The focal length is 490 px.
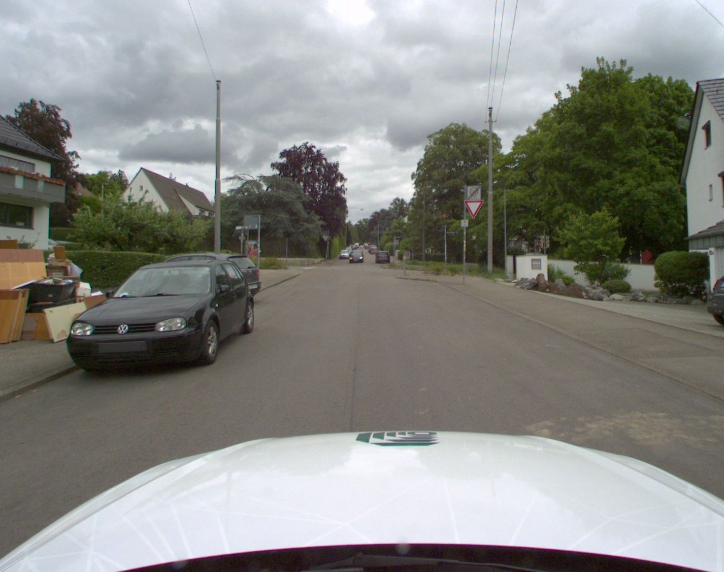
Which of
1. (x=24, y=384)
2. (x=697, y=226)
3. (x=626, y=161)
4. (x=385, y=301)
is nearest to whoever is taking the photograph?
(x=24, y=384)

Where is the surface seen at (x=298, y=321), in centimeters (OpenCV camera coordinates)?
(-130, 72, 1075)

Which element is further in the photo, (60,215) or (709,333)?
(60,215)

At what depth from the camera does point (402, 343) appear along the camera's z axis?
793 centimetres

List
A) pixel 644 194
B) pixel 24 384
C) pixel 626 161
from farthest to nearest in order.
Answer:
pixel 626 161 → pixel 644 194 → pixel 24 384

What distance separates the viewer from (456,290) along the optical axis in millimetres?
18465

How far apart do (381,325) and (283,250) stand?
47590 mm

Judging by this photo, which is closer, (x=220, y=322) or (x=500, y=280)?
(x=220, y=322)

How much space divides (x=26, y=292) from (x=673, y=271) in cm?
2048

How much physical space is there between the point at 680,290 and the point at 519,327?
15.4 m

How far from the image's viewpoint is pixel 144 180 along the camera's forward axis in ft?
205

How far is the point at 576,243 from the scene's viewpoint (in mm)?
24385

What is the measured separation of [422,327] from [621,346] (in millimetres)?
3553

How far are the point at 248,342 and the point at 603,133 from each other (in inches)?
1064

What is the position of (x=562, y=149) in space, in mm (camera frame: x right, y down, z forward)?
(12856, -8594, 30054)

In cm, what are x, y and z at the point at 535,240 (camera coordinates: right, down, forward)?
(1509, -389, 4137)

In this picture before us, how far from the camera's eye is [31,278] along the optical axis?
10.2 m

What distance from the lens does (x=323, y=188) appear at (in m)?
71.8

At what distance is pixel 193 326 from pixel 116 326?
900 mm

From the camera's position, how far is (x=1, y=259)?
10012 millimetres

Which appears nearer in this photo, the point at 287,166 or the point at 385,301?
the point at 385,301

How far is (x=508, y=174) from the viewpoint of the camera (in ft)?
144

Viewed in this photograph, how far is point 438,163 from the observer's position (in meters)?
57.5
